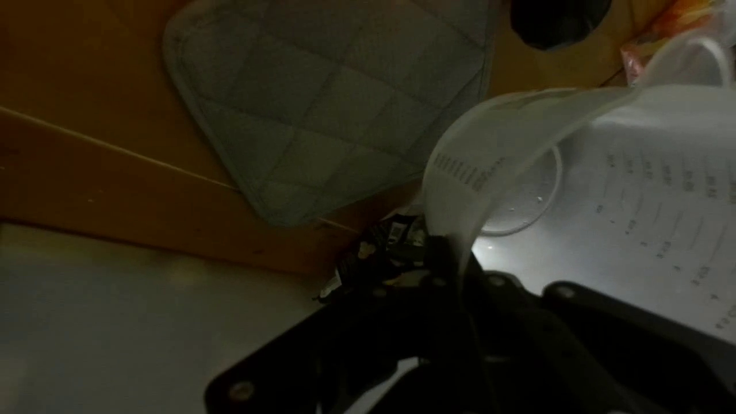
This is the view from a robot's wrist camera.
**The spot at pixel (x=280, y=237) and the spot at pixel (x=153, y=140): distance, in inches? Format: JSON**
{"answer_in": 6.5}

**Judge whether the spot at pixel (x=280, y=237) lies more than 40 inches away from the camera. Format: JSON**
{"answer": false}

**When you look at this picture and think about how far things are from the camera, which would you say is nearer, the spot at pixel (x=604, y=164) or the spot at pixel (x=206, y=196)? Format: JSON**
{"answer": "spot at pixel (x=604, y=164)"}

**Find the distance between the spot at pixel (x=153, y=140) and the camera. [inches] Format: JSON**
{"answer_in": 10.6}

